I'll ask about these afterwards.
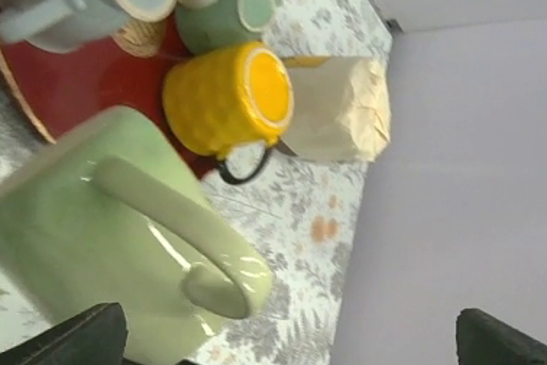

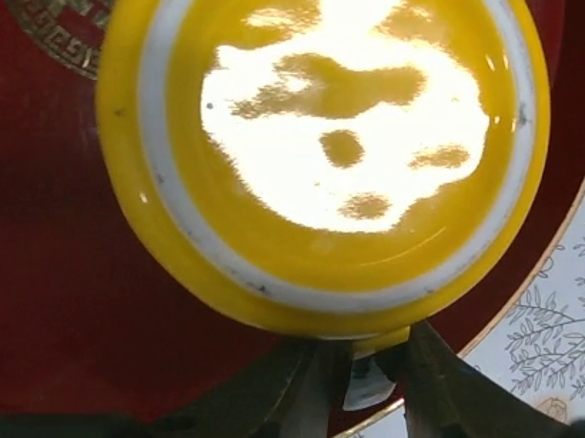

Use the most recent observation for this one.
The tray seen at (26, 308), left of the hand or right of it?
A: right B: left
B

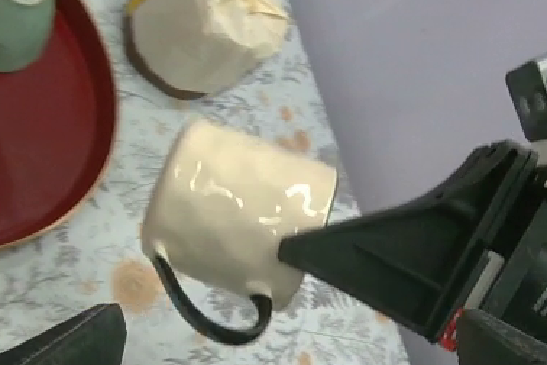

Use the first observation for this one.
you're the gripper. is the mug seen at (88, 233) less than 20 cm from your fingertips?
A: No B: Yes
B

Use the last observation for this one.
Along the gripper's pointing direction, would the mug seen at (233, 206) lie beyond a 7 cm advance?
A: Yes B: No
A

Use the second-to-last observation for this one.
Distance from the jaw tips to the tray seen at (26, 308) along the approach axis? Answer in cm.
1.0 cm

